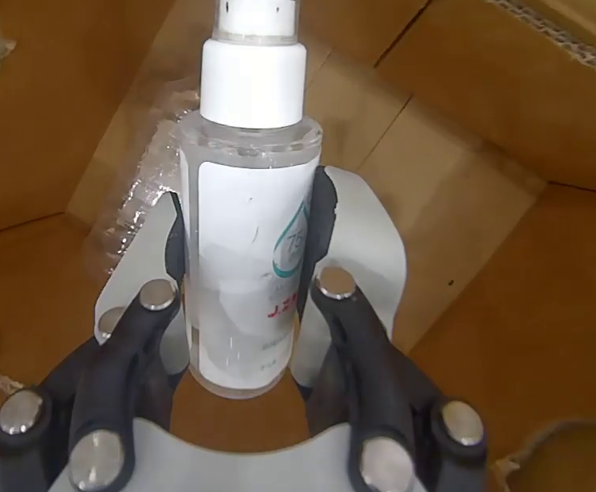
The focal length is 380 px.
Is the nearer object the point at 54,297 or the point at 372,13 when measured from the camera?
the point at 372,13

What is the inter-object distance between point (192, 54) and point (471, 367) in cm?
27.4

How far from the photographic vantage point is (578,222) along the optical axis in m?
0.231

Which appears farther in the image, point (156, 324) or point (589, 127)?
point (589, 127)

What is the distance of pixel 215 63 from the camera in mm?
91

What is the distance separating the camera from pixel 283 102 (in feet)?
0.319

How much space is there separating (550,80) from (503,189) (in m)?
0.141

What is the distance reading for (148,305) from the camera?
8.3cm

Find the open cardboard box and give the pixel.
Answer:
[554, 130]

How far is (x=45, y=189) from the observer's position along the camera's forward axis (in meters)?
0.236

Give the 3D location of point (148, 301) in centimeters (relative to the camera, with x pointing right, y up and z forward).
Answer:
(-3.4, -1.3, 8.4)

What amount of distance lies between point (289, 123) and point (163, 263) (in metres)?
0.050

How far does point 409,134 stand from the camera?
26.9 centimetres

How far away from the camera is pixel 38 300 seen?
0.203 metres

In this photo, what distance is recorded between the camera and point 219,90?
0.094m

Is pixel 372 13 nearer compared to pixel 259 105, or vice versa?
pixel 259 105

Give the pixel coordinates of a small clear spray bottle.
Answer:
(253, 147)

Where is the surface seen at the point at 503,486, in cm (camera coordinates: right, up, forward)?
(9.4, -11.0, 19.1)

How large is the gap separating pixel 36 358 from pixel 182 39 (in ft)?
0.714
